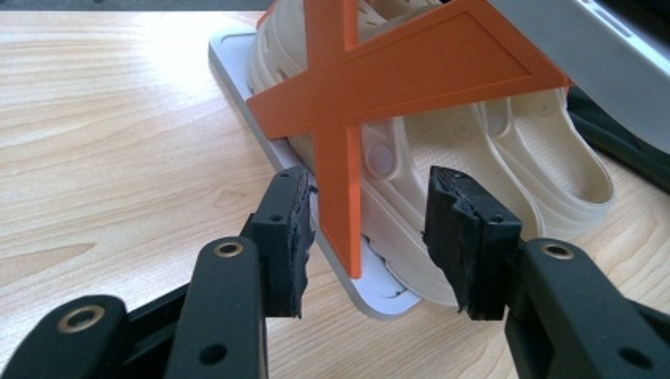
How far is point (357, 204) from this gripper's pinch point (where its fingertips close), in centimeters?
6.3

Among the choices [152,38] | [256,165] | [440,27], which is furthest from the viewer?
[152,38]

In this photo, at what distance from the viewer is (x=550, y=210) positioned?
22.3 centimetres

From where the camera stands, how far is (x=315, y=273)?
20.5 cm

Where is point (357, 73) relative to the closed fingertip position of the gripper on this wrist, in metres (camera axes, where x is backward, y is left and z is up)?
(-0.028, 0.000, 0.056)

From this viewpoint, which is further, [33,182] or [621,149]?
[621,149]

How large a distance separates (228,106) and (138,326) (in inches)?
8.39

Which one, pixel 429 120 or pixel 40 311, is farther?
pixel 429 120

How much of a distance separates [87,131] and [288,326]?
0.553 feet

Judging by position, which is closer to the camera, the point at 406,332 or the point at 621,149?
the point at 406,332

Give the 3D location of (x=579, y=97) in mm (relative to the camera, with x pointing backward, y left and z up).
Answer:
(-379, -272, 103)

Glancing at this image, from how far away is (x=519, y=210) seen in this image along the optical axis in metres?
0.205

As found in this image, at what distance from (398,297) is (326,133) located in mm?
106

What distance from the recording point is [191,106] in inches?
9.59

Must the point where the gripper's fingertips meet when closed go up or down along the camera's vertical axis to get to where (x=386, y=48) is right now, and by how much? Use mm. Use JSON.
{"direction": "up", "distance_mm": 59}

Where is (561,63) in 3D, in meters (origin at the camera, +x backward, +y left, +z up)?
(-0.082, -0.054, 0.030)

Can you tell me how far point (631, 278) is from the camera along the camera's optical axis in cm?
29.4

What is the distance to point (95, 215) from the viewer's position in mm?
184

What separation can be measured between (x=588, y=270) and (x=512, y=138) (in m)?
0.189

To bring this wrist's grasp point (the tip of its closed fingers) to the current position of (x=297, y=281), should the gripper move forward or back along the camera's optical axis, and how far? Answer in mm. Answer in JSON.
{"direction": "back", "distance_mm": 28}

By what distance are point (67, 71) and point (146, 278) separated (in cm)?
15.8

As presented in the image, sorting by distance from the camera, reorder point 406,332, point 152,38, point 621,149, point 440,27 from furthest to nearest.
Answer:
point 621,149 → point 152,38 → point 406,332 → point 440,27

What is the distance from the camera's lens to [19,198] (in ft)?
0.580

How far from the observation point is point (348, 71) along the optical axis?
0.477 feet

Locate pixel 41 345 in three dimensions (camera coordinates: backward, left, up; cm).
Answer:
(-5.2, 4.4, -2.4)

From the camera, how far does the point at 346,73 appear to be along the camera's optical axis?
147 mm

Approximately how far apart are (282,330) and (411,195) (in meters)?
0.100
